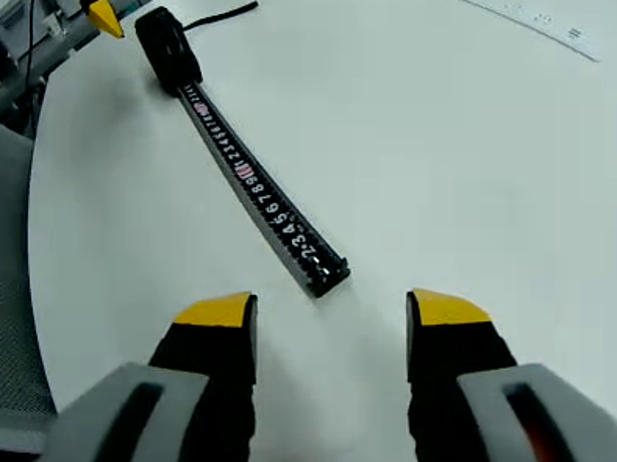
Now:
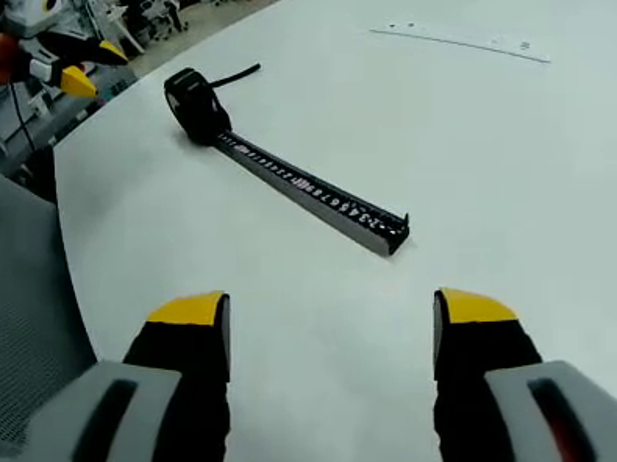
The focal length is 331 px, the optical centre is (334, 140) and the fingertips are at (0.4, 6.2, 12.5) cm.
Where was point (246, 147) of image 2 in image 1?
[206, 107]
